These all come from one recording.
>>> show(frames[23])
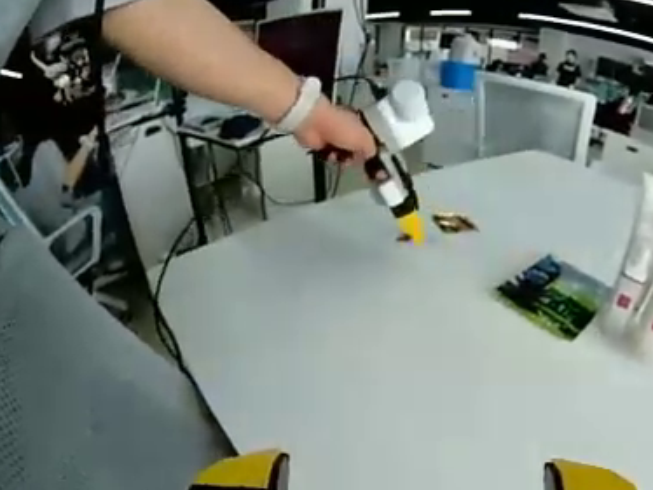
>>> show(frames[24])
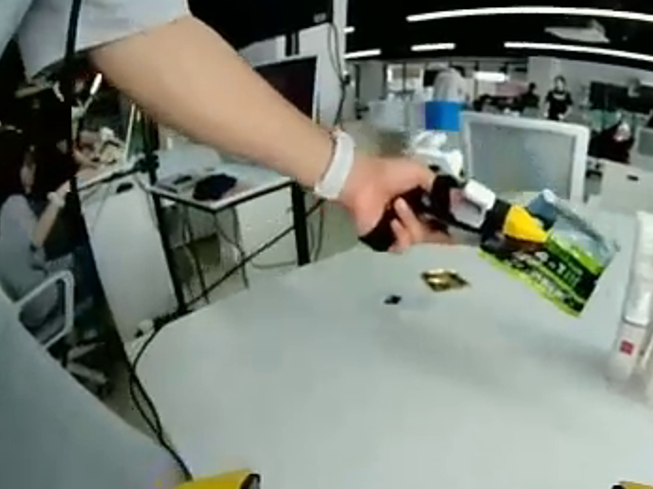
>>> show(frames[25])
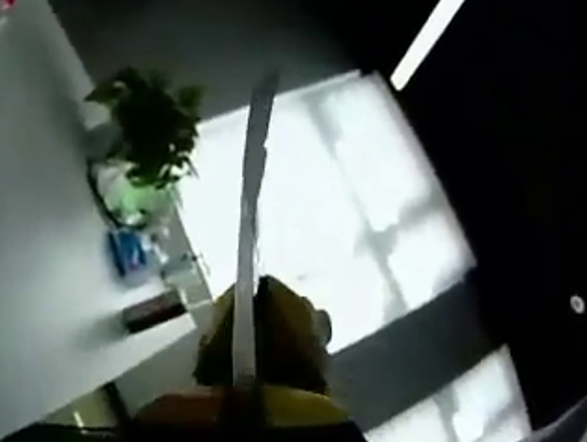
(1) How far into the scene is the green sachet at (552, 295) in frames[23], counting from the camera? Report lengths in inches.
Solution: 15.2 inches
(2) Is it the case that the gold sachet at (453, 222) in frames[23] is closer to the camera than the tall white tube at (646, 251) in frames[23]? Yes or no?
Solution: No
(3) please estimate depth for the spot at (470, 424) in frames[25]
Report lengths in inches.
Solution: 102.5 inches
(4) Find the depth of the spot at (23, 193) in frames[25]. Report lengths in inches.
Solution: 18.3 inches
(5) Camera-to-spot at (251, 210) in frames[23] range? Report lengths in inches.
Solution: 91.2 inches
